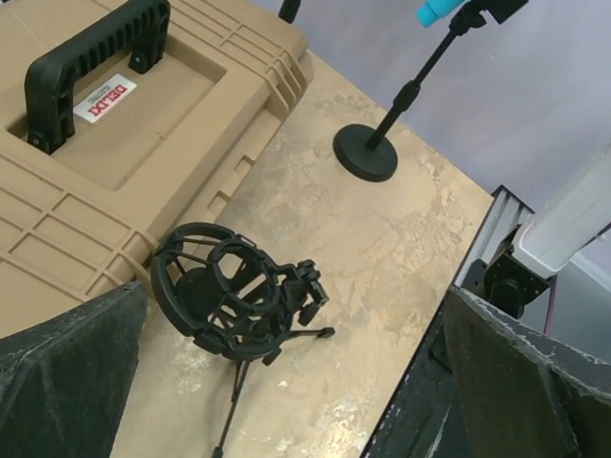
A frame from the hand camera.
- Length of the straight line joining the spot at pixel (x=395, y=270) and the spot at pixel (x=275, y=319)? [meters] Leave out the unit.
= 0.384
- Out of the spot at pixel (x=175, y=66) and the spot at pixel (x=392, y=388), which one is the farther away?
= spot at pixel (x=392, y=388)
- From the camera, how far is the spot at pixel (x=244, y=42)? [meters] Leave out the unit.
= 0.459
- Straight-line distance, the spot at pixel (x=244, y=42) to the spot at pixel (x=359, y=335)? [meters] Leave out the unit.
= 0.354
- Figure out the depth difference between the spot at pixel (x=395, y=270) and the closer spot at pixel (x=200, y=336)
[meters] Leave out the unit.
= 0.404
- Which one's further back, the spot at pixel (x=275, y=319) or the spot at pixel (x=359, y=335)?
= spot at pixel (x=359, y=335)
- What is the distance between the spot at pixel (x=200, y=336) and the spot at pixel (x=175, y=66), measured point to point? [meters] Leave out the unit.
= 0.266
